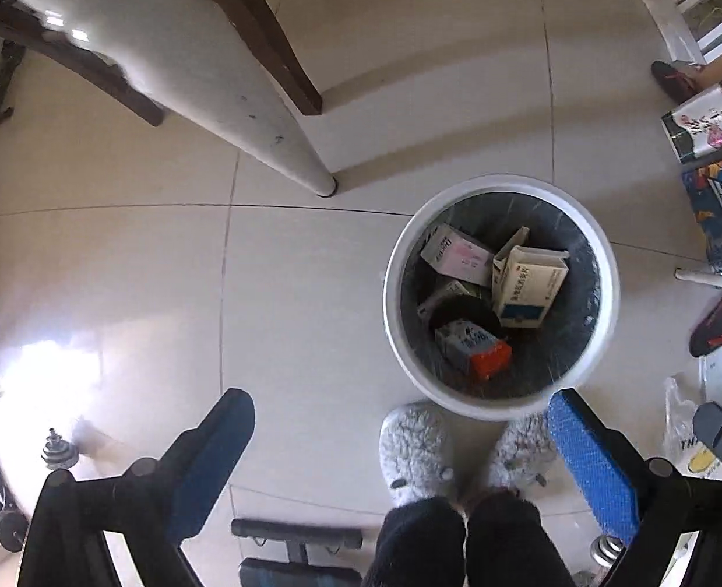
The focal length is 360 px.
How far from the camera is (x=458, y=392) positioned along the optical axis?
0.355 m

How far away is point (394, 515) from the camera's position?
19.84 inches

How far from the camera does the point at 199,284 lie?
0.664 meters

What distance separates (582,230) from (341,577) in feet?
2.559

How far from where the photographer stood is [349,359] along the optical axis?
2.068ft

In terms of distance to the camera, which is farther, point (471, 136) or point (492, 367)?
point (471, 136)

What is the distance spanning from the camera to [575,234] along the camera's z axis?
338 mm

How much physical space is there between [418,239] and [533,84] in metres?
0.491

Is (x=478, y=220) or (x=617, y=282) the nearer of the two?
(x=617, y=282)

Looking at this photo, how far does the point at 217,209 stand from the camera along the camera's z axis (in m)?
0.651

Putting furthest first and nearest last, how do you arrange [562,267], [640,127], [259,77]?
[640,127]
[562,267]
[259,77]

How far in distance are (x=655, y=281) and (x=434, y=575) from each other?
0.664 meters

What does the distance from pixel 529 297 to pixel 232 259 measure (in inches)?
20.44

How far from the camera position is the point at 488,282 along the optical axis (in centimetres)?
46.1

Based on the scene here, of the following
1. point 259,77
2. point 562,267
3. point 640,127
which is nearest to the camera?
point 259,77

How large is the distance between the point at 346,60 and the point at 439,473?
30.74 inches

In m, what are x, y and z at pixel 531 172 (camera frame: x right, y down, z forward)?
(0.303, -0.221, 0.568)

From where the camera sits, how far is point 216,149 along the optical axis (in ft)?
2.121

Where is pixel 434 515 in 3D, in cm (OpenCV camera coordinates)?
(10.2, 33.5, 45.6)

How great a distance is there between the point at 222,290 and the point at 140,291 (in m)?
0.226

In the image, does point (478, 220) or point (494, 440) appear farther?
point (494, 440)

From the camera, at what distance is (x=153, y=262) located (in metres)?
0.678

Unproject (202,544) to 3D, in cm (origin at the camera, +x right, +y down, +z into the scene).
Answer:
(-44.6, 66.5, 71.6)
